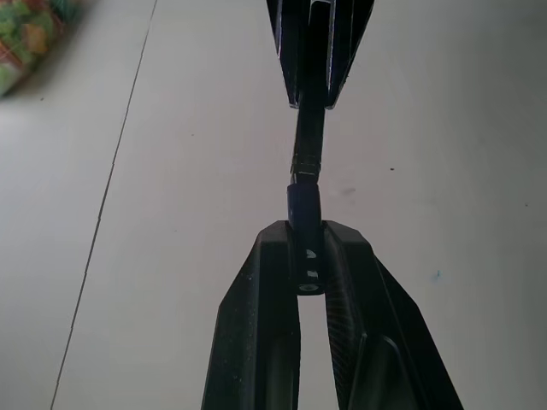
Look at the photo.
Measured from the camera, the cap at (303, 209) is 0.101 m away.
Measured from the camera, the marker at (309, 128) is 0.110 m away.
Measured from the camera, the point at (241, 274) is 0.076 m away.
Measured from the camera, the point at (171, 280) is 0.195 m away.
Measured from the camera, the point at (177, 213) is 0.218 m away.
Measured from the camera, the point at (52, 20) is 0.395 m away.
